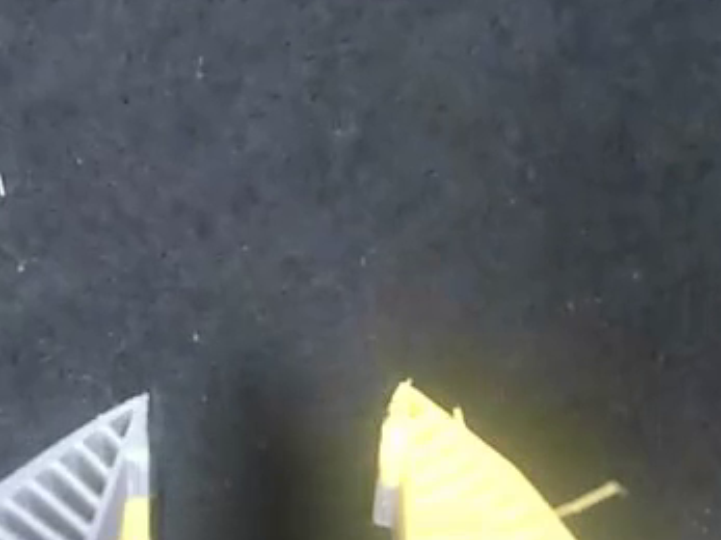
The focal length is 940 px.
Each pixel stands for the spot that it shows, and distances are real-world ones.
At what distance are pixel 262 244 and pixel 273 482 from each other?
0.040 metres

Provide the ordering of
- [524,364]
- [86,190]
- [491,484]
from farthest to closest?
[524,364]
[86,190]
[491,484]

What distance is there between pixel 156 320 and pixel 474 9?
0.068m

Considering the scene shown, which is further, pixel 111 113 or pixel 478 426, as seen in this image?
pixel 478 426

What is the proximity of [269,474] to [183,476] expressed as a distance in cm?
1.4

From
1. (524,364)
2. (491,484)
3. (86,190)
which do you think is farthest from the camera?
(524,364)

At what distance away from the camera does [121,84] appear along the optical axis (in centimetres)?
13.8

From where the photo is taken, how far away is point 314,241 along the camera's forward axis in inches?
5.86

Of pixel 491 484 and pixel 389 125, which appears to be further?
pixel 389 125

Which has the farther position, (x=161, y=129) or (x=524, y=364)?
(x=524, y=364)

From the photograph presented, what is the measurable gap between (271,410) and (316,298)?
0.065 feet

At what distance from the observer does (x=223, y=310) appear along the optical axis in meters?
0.147

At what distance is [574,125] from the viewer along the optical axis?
0.155 m

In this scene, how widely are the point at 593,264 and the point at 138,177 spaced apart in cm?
7.5

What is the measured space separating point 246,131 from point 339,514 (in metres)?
0.065

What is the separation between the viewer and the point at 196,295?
146mm

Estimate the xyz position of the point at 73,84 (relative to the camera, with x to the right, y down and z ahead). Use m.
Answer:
(-0.042, -0.027, 0.136)

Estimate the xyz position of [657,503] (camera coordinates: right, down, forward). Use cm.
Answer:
(5.2, 4.1, 17.2)

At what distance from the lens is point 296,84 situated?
14.4cm

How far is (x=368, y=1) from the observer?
144mm

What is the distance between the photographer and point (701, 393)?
170 mm

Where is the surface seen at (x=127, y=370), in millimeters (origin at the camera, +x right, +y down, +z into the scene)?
(-37, 16, 146)

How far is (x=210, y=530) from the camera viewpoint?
6.07 inches
